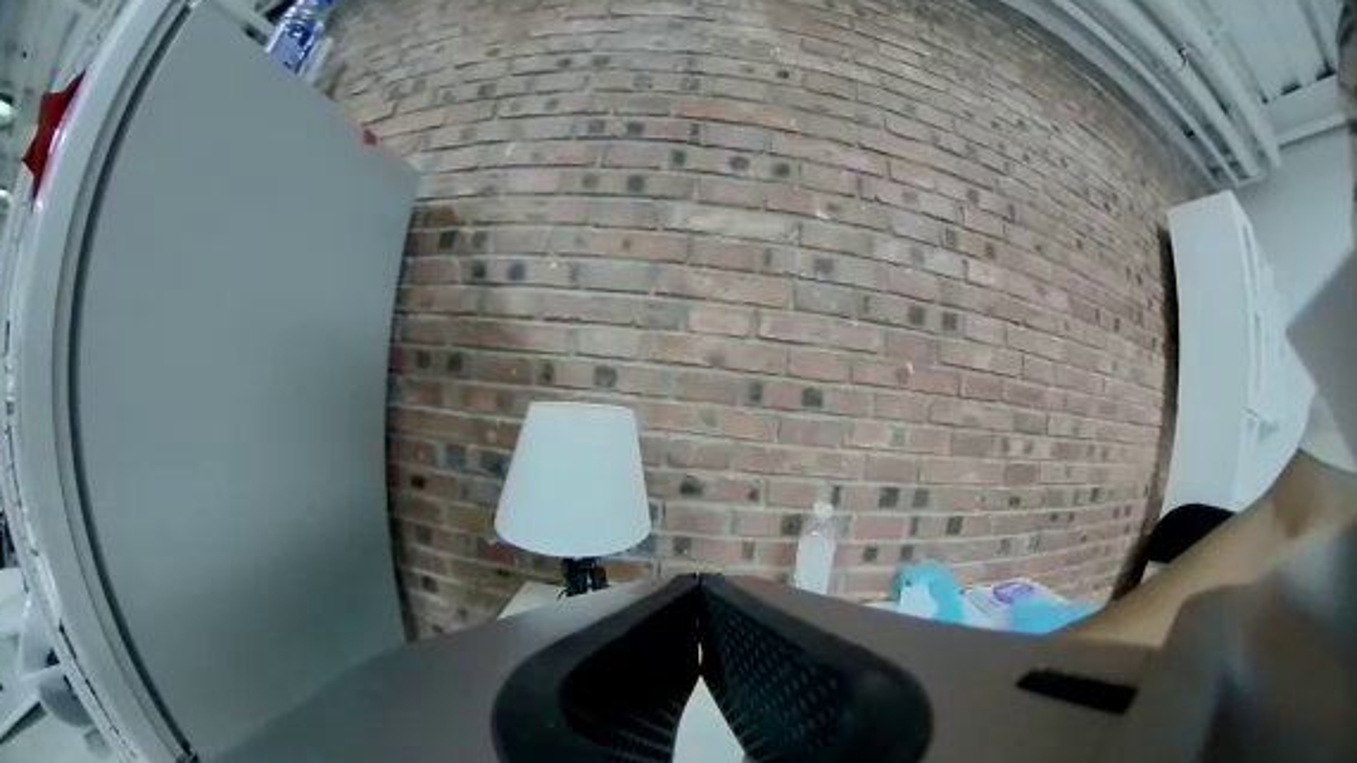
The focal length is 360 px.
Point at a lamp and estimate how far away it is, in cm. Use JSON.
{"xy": [573, 502], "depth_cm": 40.7}
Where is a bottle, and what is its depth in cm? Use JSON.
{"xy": [821, 533], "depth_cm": 58.1}
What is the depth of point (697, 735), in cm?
33.5
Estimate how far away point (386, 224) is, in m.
0.453
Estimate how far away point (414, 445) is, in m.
0.594
